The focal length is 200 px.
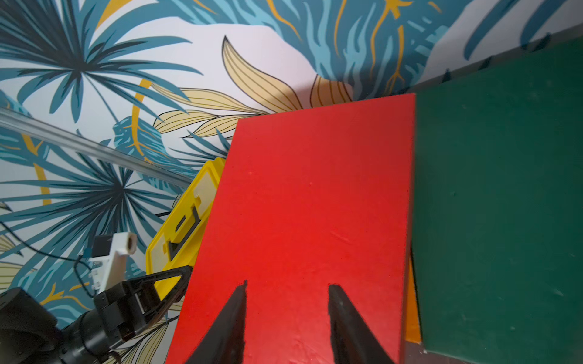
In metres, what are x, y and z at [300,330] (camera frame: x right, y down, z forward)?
(0.014, 0.136, 0.197)

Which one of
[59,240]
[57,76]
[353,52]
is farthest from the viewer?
[59,240]

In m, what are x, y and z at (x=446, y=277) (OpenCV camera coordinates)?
(0.190, 0.109, 0.242)

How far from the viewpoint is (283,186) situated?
0.849ft

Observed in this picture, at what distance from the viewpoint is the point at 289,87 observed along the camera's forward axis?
398 mm

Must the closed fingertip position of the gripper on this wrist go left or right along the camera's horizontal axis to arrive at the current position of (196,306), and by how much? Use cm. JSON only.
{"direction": "left", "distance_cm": 11.4}

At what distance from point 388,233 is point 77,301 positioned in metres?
0.787

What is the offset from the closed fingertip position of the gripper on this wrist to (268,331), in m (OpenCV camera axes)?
(-0.019, 0.096, 0.115)

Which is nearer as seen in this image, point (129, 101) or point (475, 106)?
point (475, 106)

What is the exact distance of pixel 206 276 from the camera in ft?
0.871

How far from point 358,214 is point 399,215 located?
0.119 feet

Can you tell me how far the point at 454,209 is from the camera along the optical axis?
258 mm

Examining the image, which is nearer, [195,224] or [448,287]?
[448,287]

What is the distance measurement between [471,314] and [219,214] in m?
0.316

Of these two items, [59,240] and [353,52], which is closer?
[353,52]

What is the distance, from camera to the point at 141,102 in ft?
1.514

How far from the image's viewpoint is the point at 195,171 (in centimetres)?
75.9

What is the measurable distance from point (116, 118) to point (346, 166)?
0.582 m

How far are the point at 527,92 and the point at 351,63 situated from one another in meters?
0.226

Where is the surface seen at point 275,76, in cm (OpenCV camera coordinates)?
(-2.0, -17.7, 38.0)

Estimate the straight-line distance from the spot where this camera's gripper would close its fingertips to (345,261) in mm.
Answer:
120

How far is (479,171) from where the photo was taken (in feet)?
0.835

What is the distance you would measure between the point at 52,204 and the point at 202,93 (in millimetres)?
514

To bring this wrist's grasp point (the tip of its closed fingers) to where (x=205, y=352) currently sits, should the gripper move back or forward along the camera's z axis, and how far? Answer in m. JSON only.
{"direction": "back", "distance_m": 0.035}

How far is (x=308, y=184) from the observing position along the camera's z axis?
244 mm

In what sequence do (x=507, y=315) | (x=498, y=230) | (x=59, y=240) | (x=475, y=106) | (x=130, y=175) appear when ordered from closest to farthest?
(x=507, y=315)
(x=498, y=230)
(x=475, y=106)
(x=59, y=240)
(x=130, y=175)

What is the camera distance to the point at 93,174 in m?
0.621
